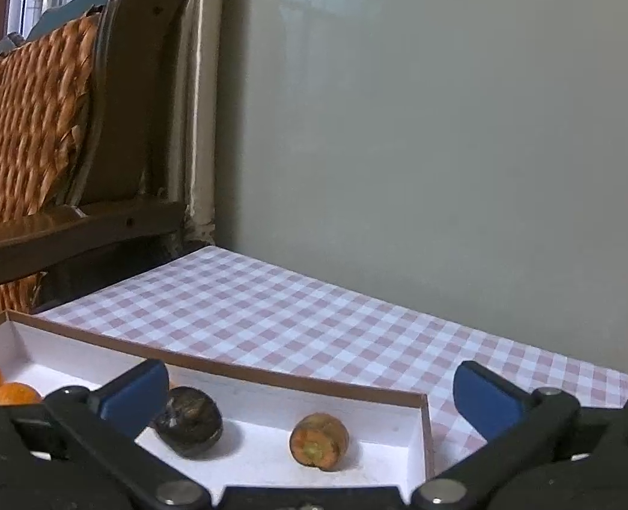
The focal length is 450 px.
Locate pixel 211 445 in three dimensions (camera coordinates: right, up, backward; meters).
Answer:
(-0.062, -0.114, -0.247)

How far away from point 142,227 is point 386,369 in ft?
1.156

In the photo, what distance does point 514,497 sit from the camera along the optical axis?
5.2 cm

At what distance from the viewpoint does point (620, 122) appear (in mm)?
339

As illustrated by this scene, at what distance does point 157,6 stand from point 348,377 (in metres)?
0.521

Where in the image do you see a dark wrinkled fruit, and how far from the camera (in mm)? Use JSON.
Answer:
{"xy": [190, 420], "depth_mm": 240}

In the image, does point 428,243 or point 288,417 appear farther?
point 428,243

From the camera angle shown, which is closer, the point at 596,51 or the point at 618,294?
the point at 596,51

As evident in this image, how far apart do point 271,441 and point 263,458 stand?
0.052ft

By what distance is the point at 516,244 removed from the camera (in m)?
0.430

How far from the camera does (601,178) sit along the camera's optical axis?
363 mm

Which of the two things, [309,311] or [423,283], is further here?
[423,283]

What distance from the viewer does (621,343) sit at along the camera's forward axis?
0.379 m

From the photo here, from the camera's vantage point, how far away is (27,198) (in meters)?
0.544

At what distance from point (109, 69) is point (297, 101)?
24.9 centimetres

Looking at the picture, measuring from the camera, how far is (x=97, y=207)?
20.03 inches

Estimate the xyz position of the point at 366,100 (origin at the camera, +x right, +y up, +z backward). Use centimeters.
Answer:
(6.1, 17.8, -49.0)

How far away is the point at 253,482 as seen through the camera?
0.762 ft

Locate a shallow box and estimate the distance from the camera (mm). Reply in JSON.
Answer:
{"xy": [263, 378], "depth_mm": 270}
